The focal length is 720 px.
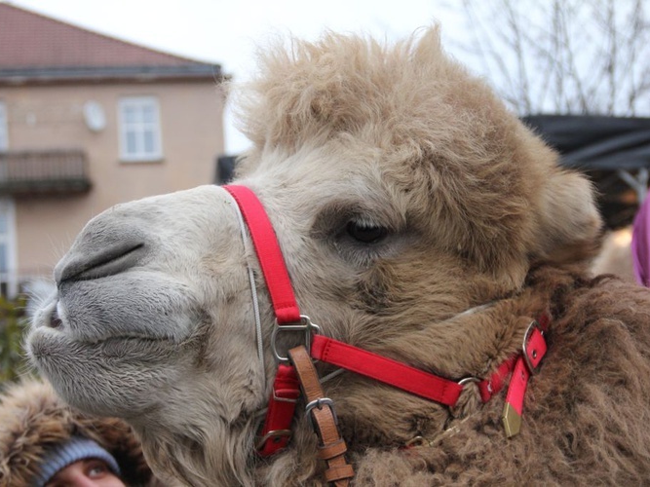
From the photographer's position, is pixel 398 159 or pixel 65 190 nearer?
pixel 398 159

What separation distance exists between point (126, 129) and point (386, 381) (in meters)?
26.0

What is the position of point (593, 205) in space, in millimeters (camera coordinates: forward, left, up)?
(2227, -835, 120)

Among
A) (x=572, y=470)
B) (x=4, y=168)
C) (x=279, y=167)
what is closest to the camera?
(x=572, y=470)

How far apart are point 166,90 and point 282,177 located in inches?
992

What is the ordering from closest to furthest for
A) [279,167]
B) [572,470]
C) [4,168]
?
[572,470] → [279,167] → [4,168]

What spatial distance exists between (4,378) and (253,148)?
4.17m

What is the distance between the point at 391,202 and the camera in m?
2.01

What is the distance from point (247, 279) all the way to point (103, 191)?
1006 inches

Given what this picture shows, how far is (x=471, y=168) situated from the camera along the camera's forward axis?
6.73 ft

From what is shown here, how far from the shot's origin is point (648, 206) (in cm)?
277

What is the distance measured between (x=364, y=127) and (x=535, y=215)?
22.4 inches

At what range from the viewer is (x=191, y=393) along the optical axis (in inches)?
73.1

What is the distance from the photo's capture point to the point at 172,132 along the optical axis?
2604 cm

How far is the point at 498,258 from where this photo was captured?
2074 mm

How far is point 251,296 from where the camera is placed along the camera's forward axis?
1.93m

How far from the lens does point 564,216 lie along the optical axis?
2.15m

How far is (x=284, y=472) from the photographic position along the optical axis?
6.26 ft

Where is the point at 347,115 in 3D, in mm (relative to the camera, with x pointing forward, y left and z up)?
(2149, -67, 385)

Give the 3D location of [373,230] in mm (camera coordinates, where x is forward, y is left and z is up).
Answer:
(2030, -138, 37)

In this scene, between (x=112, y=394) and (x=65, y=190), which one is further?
(x=65, y=190)

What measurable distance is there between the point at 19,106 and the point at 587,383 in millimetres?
27312
